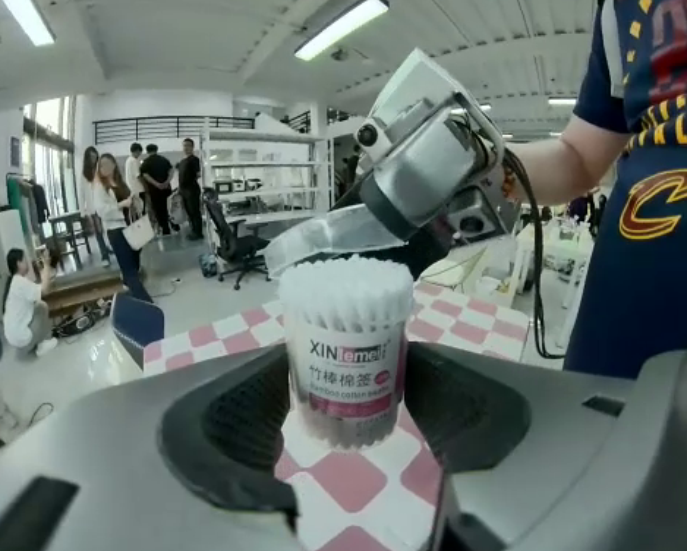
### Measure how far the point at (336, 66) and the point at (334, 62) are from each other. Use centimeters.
around 15.9 centimeters

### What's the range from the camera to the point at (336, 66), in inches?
around 97.6 inches

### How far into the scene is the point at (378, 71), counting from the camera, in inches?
around 102.7 inches

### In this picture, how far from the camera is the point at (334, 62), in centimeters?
around 233.9 centimeters

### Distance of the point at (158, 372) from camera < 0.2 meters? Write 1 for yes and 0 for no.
0

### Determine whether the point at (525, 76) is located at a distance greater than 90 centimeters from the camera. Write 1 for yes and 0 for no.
1

